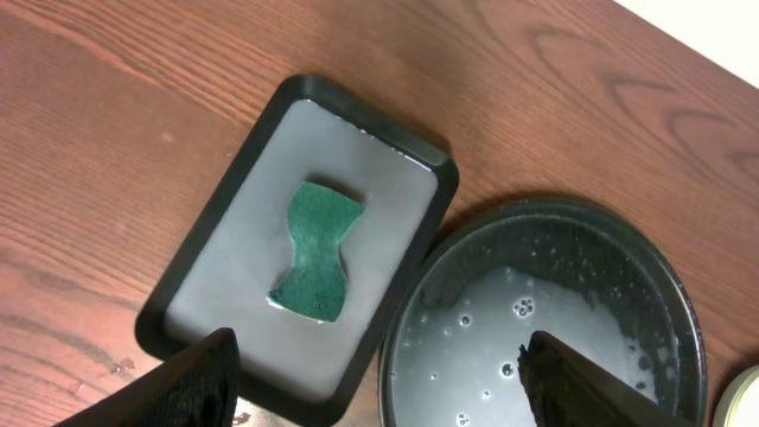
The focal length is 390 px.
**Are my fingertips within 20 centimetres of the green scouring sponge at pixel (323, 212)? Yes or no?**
no

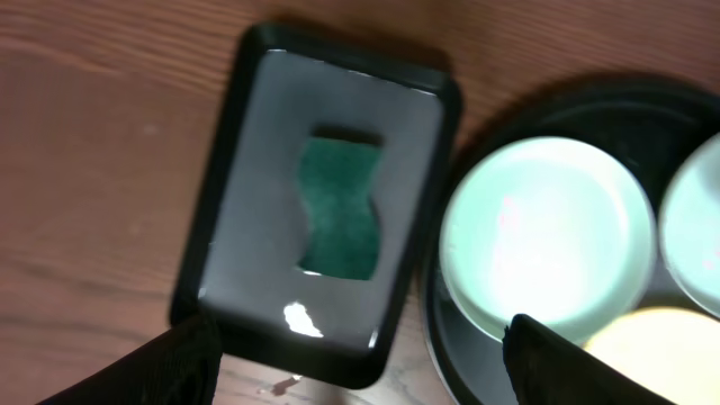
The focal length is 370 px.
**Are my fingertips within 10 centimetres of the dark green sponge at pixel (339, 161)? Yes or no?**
no

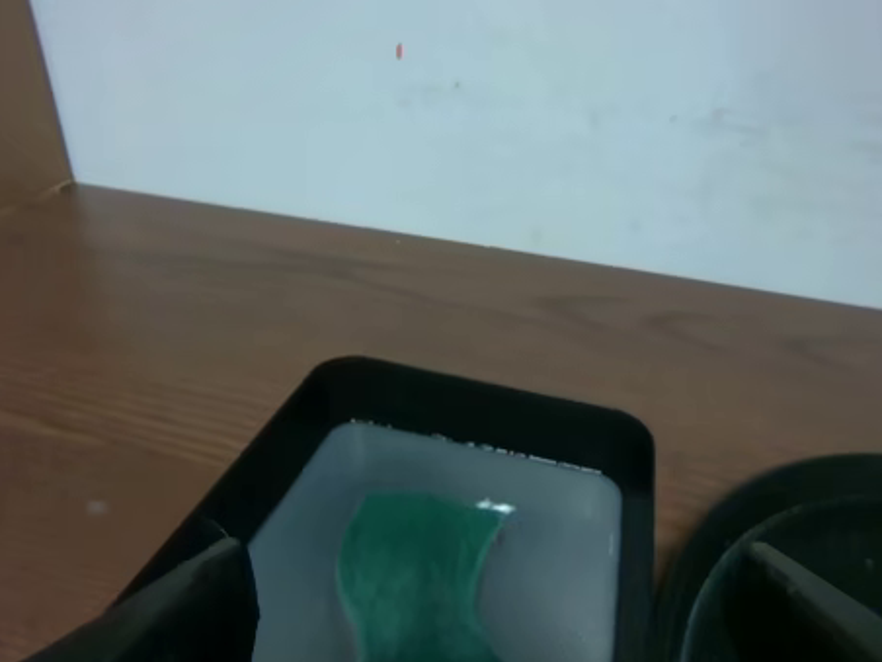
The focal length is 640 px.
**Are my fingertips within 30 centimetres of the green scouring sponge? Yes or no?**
yes

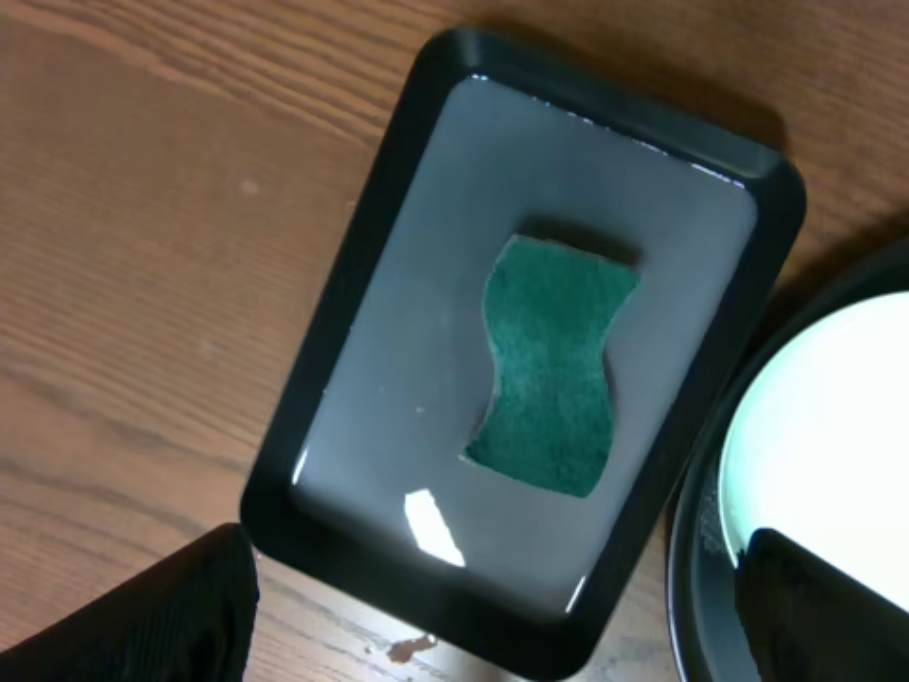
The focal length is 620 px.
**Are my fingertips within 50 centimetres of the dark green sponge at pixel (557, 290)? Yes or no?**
yes

